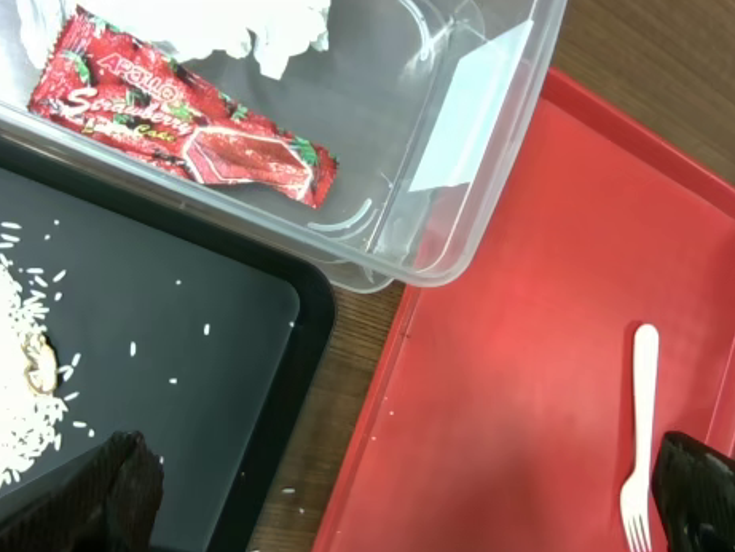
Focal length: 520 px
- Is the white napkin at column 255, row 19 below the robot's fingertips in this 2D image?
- No.
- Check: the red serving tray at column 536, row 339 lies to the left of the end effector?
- No.
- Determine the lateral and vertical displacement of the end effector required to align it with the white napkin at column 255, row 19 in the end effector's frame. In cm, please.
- Left by 7 cm, then up by 7 cm.
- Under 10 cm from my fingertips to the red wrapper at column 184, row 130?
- No.
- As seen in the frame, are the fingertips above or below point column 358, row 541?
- Above.
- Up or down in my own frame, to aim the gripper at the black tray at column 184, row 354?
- Down.
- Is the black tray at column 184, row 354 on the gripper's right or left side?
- Left.
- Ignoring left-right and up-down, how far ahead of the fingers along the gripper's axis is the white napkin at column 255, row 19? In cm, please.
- Approximately 20 cm.
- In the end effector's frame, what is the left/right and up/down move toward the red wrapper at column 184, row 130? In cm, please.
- Left by 11 cm, then up by 3 cm.
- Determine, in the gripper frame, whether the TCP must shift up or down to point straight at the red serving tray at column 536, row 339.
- Down.
